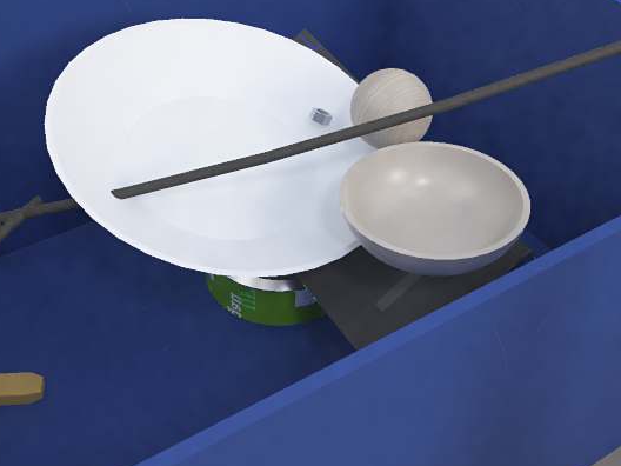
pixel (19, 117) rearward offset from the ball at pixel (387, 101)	7.8 centimetres
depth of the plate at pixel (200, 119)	49.8 centimetres
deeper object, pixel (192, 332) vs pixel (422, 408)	Pixel (192, 332)
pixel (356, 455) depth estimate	33.8 centimetres
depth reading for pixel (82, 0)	51.7 centimetres
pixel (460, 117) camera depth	62.7 centimetres
